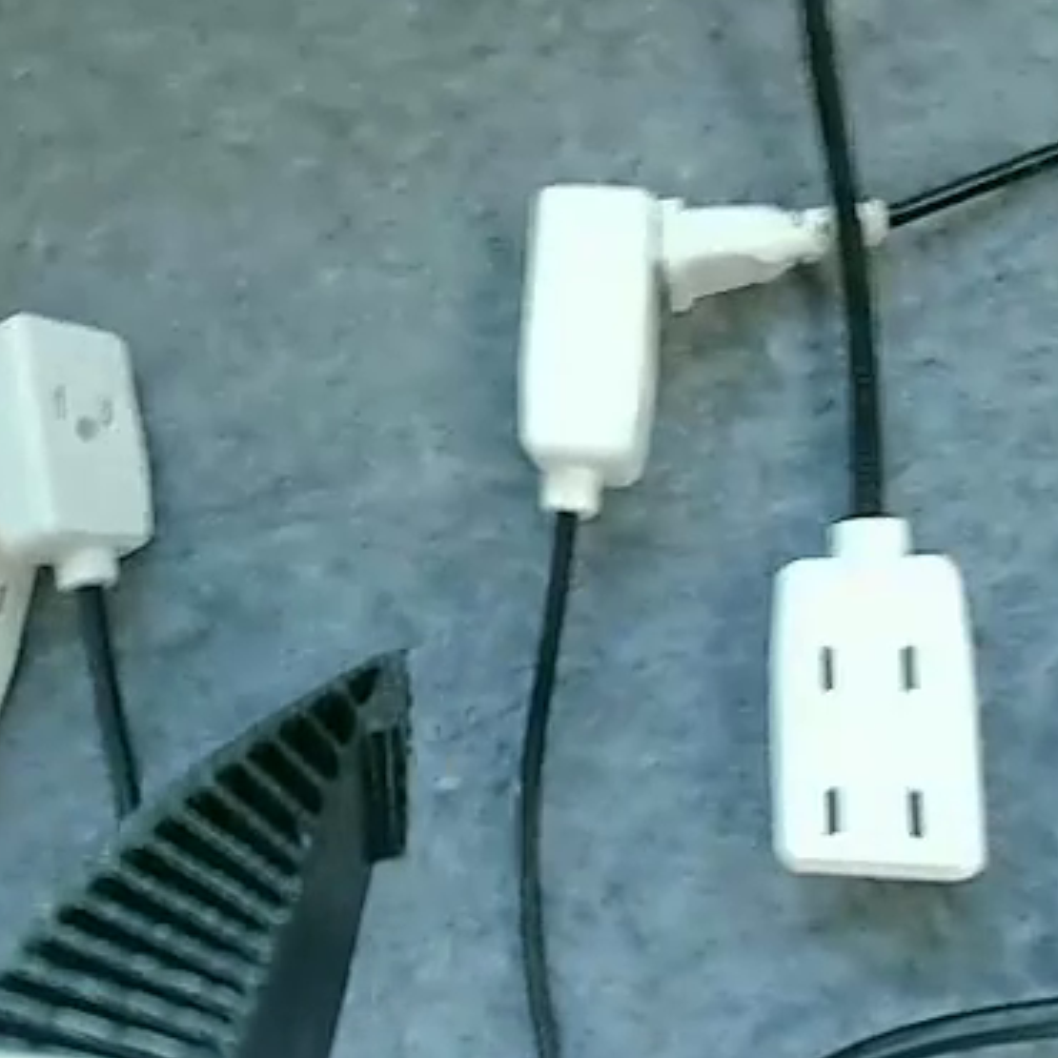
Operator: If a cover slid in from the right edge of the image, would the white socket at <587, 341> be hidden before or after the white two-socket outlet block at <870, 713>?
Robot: after
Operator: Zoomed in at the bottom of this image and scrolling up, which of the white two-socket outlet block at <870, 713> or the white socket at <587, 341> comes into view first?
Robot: the white two-socket outlet block
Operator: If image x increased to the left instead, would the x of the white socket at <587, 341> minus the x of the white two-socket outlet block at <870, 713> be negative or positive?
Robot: positive
